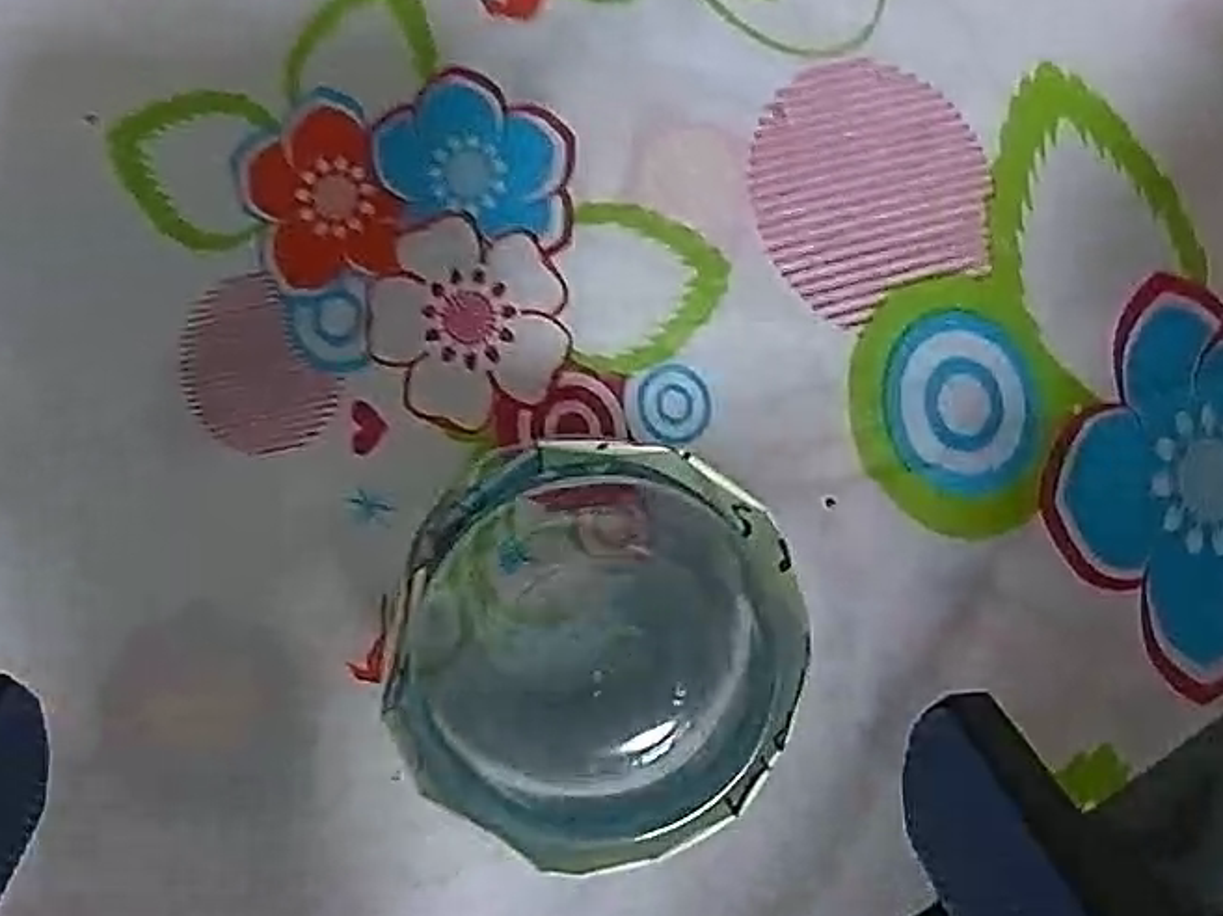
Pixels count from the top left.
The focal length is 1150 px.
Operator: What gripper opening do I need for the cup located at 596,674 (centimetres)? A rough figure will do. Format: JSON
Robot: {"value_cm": 6}
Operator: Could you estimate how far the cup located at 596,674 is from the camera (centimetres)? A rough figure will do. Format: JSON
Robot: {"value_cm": 16}
